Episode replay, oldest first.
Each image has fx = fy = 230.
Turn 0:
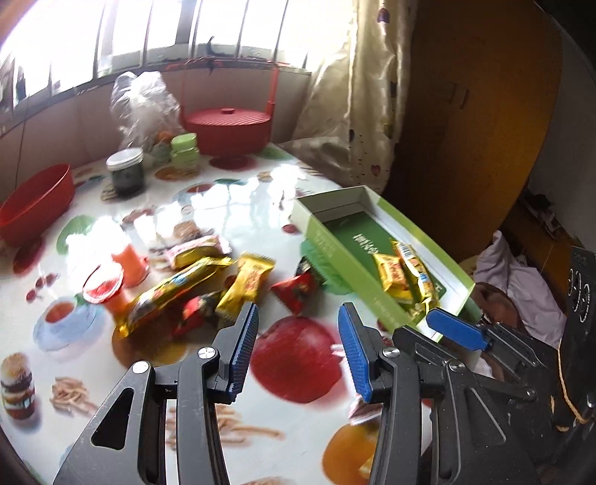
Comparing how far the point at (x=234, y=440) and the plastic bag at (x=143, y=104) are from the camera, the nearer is the point at (x=234, y=440).
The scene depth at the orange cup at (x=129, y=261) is 19 cm.
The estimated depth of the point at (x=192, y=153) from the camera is 37 cm.
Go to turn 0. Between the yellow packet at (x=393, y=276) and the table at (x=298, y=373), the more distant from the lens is the yellow packet.
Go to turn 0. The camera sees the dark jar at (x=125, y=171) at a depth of 29 cm.
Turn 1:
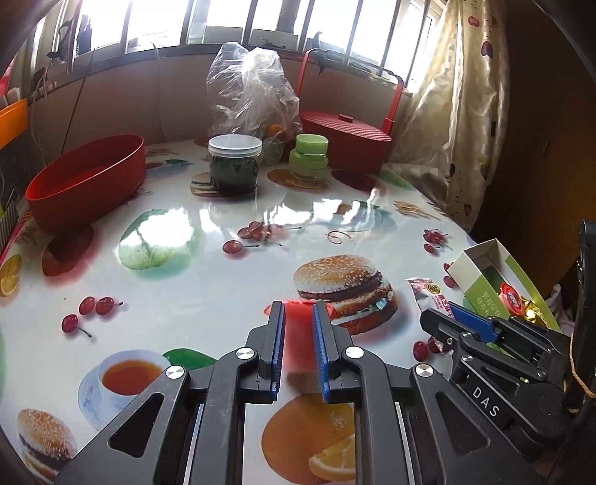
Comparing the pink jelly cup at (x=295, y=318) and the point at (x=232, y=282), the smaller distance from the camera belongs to the pink jelly cup at (x=295, y=318).
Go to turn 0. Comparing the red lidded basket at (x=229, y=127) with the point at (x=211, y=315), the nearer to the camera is the point at (x=211, y=315).
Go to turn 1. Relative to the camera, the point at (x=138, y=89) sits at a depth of 30 cm.
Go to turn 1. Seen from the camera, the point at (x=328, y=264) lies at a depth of 22 cm.
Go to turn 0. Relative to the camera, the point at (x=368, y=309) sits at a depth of 24 cm.
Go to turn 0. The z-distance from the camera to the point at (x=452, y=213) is 81 cm.
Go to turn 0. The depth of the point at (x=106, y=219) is 26 cm.
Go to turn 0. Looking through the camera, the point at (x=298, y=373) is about 18 cm away.
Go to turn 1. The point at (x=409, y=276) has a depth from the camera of 23 cm.
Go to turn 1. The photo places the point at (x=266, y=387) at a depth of 7 cm.
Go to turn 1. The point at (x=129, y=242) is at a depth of 19 cm.
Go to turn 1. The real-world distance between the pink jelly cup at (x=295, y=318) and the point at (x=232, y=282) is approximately 8 cm.
